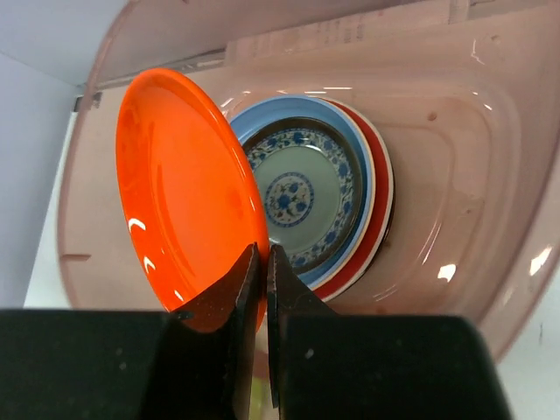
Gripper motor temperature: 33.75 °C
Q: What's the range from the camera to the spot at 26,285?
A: about 73 centimetres
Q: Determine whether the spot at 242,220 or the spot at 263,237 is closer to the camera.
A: the spot at 263,237
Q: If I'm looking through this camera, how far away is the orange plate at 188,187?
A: about 21 centimetres
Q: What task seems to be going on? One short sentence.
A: The gripper seems to be moving an orange plate into or out of a plastic bin.
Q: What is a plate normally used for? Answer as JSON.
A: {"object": "plate", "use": "serving food"}
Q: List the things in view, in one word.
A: Dishes
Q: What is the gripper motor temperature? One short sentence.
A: The gripper motor temperature is 33.75 °C.
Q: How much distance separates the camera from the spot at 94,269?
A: about 33 centimetres
